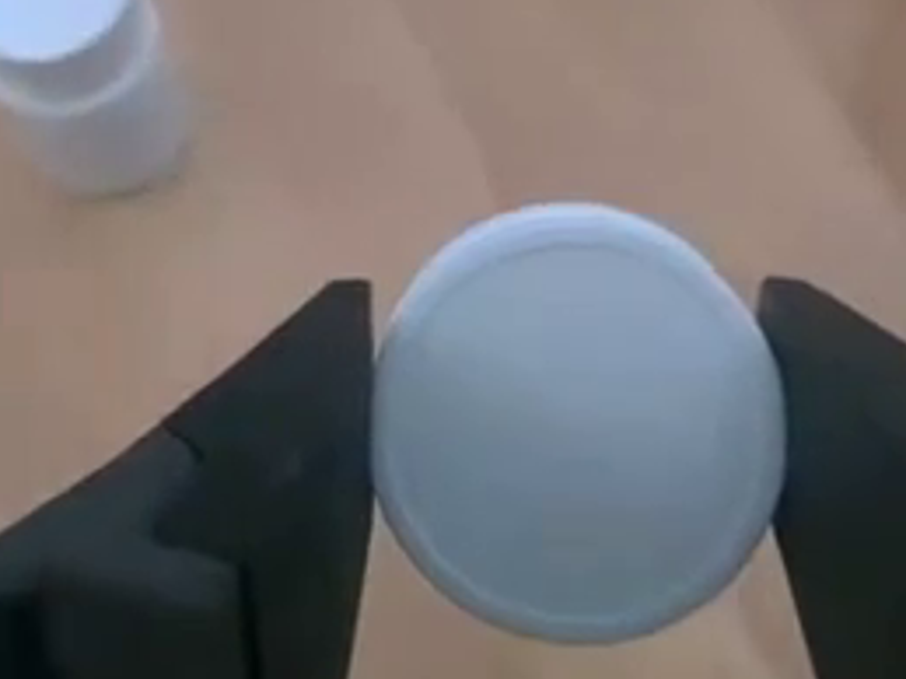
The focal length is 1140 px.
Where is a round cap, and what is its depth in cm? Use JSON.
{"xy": [425, 435], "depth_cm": 9.8}
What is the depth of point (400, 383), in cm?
9.8
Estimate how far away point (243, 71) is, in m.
0.30
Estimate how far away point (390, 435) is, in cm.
9.8
